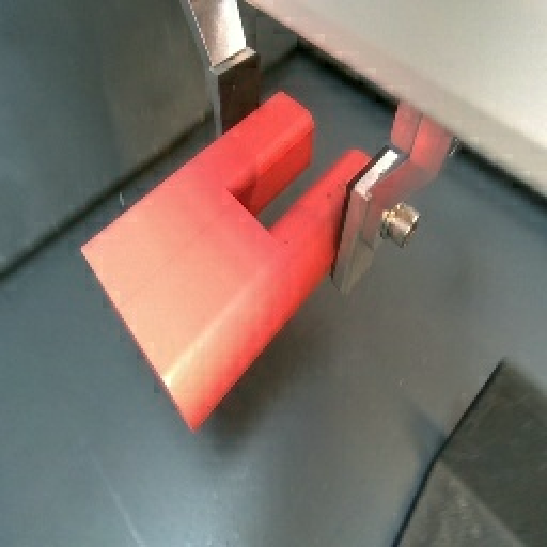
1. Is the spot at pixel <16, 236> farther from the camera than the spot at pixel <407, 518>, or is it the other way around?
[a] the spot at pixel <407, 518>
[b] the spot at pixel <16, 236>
b
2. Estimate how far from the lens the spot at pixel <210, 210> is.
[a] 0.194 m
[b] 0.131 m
b
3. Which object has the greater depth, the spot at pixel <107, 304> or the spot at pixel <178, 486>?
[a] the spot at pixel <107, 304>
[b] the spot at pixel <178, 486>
a
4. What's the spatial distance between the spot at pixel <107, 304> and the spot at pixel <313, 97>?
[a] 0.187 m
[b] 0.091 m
a
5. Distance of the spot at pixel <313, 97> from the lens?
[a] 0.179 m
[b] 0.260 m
b
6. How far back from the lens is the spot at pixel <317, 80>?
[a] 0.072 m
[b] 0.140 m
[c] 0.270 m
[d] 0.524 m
c
